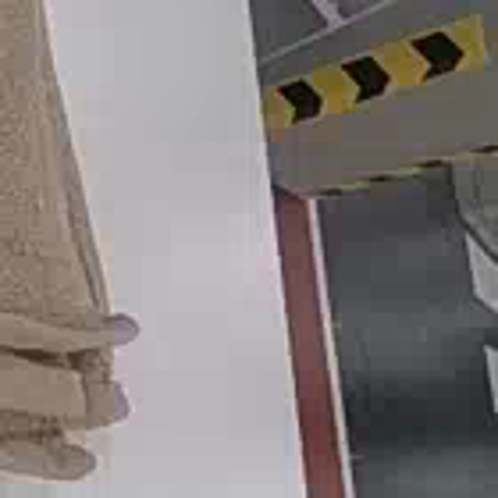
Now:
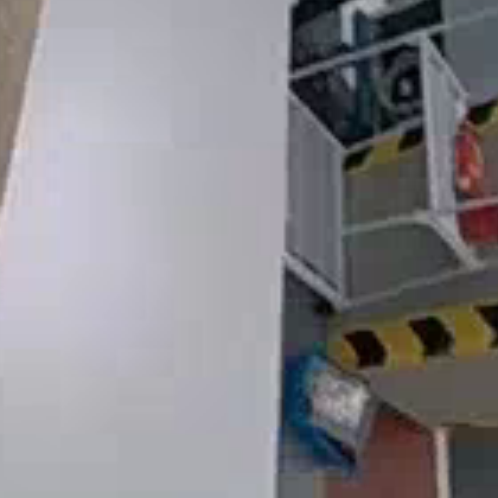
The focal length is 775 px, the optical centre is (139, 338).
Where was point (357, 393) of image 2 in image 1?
hidden
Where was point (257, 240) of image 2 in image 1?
out of view
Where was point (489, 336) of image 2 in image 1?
[354, 91]
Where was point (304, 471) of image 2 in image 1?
hidden
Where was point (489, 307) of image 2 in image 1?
[353, 63]
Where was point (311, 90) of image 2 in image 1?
out of view
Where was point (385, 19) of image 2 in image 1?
out of view
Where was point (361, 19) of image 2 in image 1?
out of view
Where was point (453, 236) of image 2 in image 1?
out of view
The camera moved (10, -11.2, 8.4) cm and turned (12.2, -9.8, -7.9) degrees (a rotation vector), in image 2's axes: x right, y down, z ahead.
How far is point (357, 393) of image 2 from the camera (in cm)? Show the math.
In image 1: hidden, so can't triangulate
Depth by eye ≈ 204.8 cm
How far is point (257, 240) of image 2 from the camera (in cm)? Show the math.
In image 1: out of view, so can't triangulate
Depth by eye ≈ 43.4 cm
